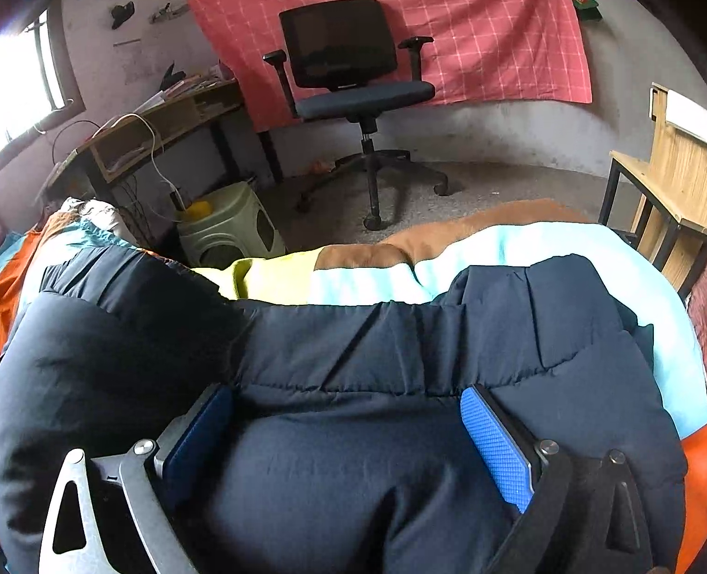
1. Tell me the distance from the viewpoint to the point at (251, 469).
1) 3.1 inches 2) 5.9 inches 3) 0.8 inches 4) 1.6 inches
1
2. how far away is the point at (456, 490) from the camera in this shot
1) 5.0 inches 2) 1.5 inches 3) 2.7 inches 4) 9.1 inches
3
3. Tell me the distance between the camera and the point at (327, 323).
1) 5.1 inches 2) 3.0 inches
1
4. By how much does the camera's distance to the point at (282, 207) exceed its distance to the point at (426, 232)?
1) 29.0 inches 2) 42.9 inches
2
